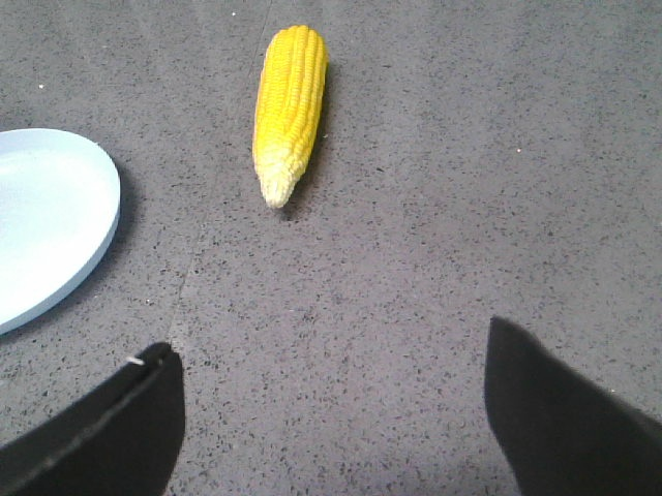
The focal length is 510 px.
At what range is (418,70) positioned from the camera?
0.455 meters

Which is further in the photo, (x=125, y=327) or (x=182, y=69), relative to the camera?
(x=182, y=69)

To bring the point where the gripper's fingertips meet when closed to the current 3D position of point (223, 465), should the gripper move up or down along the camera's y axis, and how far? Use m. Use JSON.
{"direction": "down", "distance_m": 0.085}

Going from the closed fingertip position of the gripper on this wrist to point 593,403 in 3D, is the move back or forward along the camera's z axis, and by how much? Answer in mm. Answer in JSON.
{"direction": "back", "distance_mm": 34}

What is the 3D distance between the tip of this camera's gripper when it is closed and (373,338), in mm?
187

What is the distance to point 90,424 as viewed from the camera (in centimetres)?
8.0

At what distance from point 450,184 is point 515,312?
4.25 inches

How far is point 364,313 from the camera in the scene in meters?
0.310

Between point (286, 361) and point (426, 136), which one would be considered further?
point (426, 136)

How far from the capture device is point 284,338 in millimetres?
303

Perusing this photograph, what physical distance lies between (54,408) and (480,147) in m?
0.332

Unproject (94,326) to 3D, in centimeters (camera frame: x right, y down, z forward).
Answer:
(-14.3, 5.5, 31.5)

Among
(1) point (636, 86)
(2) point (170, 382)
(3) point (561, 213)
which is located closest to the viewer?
(2) point (170, 382)

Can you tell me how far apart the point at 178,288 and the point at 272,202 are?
3.25 inches

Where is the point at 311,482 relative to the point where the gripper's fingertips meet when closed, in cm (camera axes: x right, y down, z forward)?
(-1.1, 9.0, 13.8)

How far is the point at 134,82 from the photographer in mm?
468

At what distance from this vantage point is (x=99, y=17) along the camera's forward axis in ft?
1.779

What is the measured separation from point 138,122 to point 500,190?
0.298 metres

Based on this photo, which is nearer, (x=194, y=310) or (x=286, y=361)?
(x=286, y=361)

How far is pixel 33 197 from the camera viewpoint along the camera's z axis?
0.380 metres

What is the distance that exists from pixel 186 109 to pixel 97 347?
8.74 inches

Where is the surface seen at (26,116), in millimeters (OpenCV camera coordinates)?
(-262, -104, 447)

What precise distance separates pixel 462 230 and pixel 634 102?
0.198 m

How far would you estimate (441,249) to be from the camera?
33.5 cm

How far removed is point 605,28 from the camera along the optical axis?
478mm

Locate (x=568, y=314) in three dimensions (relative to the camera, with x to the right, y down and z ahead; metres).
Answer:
(0.141, 0.046, 0.301)

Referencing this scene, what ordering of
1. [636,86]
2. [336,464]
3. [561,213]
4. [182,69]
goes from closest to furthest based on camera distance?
[336,464]
[561,213]
[636,86]
[182,69]
